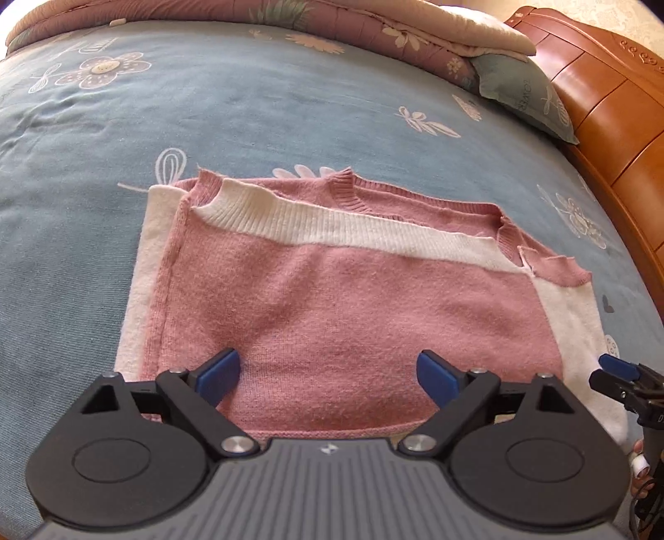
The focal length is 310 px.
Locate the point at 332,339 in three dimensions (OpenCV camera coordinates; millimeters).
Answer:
(2, 32, 162)

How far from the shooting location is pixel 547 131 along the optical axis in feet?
2.43

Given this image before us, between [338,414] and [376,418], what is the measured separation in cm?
2.0

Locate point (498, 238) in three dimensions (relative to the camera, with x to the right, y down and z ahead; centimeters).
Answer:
(18.2, -4.5, 29.5)

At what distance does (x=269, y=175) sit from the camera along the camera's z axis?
0.822ft

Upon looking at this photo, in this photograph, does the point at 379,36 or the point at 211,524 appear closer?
the point at 211,524

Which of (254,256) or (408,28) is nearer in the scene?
(254,256)

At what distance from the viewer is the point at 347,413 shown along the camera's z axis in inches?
5.57

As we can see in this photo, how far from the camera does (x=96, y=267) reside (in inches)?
6.19

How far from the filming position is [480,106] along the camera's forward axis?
658mm

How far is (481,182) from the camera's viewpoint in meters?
0.37

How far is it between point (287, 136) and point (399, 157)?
134mm

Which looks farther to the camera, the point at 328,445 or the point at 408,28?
the point at 408,28

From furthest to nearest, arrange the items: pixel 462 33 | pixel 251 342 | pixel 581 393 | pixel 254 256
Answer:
pixel 462 33, pixel 581 393, pixel 254 256, pixel 251 342

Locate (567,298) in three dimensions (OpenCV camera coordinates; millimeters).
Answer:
(264, 20, 266)

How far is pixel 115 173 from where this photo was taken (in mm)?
199

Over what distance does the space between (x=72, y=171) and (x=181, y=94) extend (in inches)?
6.73

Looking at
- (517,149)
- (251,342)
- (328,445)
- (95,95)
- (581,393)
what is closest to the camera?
(328,445)

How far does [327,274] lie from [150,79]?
15.01 inches

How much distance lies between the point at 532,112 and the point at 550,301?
31.12 inches

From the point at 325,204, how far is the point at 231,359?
149 millimetres

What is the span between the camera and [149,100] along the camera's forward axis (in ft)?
0.89

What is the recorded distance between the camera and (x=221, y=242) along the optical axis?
0.17 meters
